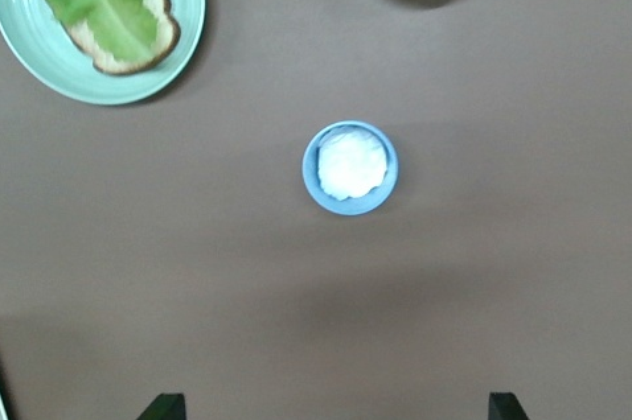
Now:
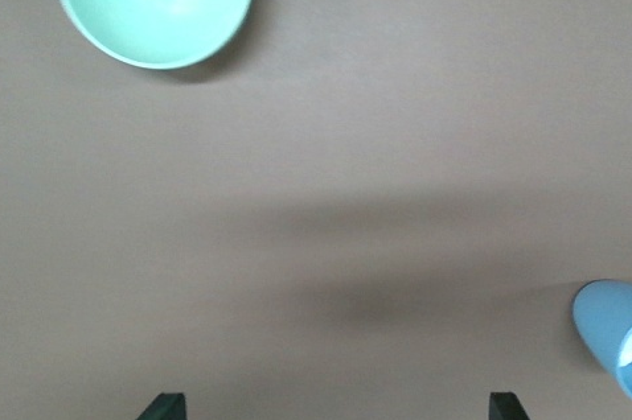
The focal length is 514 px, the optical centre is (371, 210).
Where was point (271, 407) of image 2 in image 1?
[499, 283]
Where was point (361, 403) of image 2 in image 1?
[575, 275]
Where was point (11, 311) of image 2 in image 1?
[287, 212]
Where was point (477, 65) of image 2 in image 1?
out of view
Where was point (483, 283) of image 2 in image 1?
out of view
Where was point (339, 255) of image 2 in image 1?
[556, 146]
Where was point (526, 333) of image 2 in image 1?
out of view
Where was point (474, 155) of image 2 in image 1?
out of view
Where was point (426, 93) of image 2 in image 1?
out of view
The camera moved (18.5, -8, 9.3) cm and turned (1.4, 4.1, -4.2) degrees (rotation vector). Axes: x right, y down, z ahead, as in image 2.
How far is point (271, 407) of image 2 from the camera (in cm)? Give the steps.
In image 1: (499, 283)
Lens distortion: small
Without the rotation = (499, 283) rotated by (-1.4, -4.1, 4.2) degrees = (455, 302)
Disparity in x = 455 − 271 = 184 px
Pixels from centre = 455 − 371 = 84 px
Depth = (focal length × move right − pixels from centre × move ahead) / disparity = (514 × 18.5 − 84 × 9.3) / 184 = (9509 − 781.2) / 184 = 8727.8 / 184 = 47.4 cm
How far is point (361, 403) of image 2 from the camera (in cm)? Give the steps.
In image 1: (575, 275)
Lens distortion: small
Without the rotation = (575, 275) rotated by (-1.4, -4.1, 4.2) degrees = (529, 299)
Disparity in x = 529 − 361 = 168 px
Pixels from centre = 529 − 371 = 158 px
Depth = (focal length × move right − pixels from centre × move ahead) / disparity = (514 × 18.5 − 158 × 9.3) / 168 = (9509 − 1469.4) / 168 = 8039.6 / 168 = 47.9 cm
